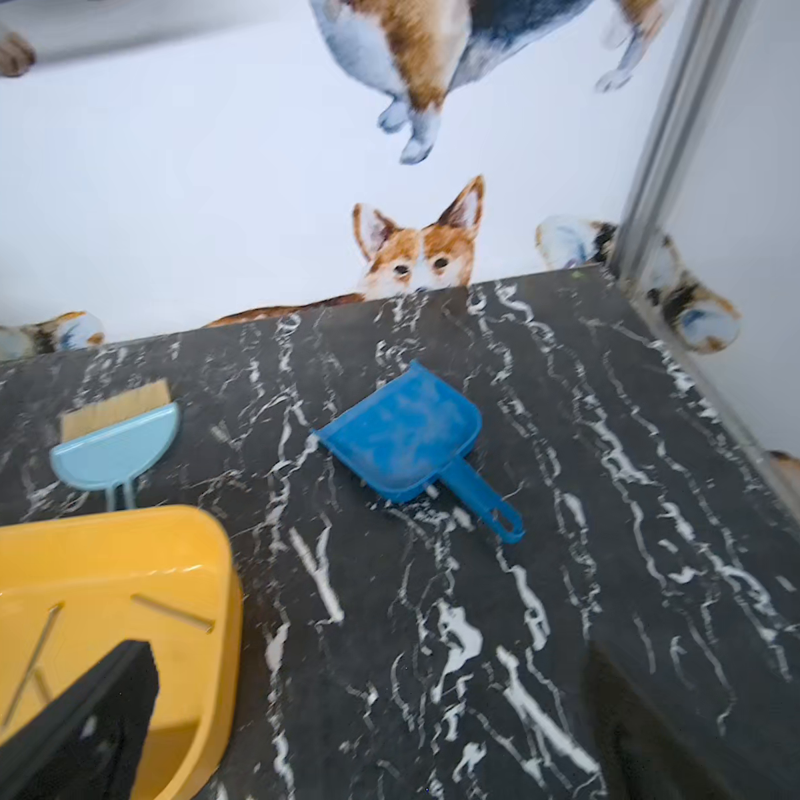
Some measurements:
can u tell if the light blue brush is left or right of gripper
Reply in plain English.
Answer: Looks like left.
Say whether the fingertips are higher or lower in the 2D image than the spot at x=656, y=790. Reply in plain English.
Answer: The fingertips are higher in the 2D image.
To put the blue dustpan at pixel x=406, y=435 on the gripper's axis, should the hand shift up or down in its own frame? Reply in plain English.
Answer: The gripper should go down.
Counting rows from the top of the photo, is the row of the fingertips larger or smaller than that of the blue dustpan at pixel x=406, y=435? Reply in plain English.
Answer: The row number is larger for the fingertips.
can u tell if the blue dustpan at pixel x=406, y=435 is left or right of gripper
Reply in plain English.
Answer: Looks like right.
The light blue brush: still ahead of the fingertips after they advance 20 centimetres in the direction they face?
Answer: Yes
